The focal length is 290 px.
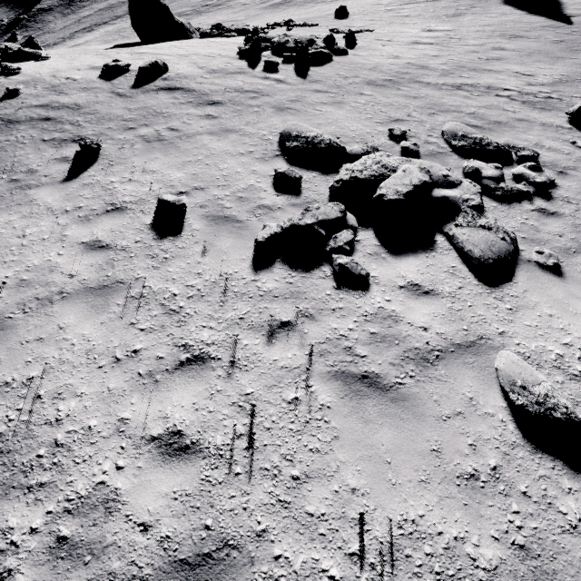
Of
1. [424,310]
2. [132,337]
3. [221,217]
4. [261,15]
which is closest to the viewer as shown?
[132,337]

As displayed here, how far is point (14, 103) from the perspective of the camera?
9.88 meters

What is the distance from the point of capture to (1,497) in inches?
123

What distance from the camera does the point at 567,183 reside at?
23.8ft

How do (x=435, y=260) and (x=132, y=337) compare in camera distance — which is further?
(x=435, y=260)

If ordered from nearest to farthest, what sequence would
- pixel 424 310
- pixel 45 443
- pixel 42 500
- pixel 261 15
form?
pixel 42 500, pixel 45 443, pixel 424 310, pixel 261 15

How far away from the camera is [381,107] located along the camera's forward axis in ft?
32.0

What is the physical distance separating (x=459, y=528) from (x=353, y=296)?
306 cm

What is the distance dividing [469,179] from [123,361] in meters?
8.37

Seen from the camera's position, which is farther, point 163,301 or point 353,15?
point 353,15

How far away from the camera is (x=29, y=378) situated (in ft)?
12.9

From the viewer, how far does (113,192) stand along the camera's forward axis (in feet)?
21.7

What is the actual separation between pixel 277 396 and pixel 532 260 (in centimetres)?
551

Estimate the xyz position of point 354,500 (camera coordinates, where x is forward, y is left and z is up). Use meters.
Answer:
(3.14, -0.69, -2.27)

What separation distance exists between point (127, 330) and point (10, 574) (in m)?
2.66

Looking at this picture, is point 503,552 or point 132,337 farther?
point 132,337

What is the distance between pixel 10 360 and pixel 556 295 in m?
8.66

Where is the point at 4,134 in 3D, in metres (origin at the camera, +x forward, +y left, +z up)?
(8.62, 8.50, 4.62)

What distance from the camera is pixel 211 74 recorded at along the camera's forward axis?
1152 centimetres

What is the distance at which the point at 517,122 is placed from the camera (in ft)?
30.6

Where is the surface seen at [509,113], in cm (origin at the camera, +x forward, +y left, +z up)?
(977, -737, 597)

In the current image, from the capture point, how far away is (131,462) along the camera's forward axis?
3328 millimetres

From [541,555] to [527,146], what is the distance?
9.67m
